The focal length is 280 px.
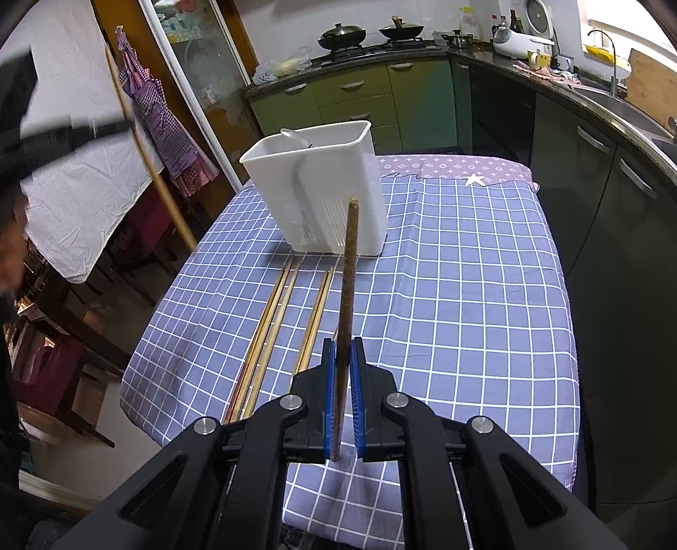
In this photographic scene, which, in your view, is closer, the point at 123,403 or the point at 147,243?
the point at 123,403

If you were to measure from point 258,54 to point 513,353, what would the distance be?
2.353 m

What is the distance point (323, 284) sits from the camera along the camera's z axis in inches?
13.27

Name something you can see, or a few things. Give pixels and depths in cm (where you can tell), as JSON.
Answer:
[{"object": "white spoon handle", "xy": [294, 136], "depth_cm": 29.6}, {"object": "dark brown chopstick", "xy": [347, 274]}, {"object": "hob", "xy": [348, 53], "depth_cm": 135.4}]

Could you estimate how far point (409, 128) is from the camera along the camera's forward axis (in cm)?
159.8

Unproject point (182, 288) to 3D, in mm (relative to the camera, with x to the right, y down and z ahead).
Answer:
(-271, 22, 422)

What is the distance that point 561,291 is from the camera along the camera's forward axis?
240 millimetres

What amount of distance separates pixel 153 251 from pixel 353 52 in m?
1.702

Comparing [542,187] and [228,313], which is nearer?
[228,313]

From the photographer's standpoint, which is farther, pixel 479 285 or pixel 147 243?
pixel 147 243

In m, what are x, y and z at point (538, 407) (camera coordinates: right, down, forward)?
(0.184, 0.120, 0.180)

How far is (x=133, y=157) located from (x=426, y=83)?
165.1 centimetres

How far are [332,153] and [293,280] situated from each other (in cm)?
17.6

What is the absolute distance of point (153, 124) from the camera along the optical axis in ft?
2.998

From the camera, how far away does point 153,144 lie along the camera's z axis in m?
1.025

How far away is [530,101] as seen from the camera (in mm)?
640

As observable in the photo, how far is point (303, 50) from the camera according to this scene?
149.2 centimetres

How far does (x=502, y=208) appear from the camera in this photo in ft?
1.132
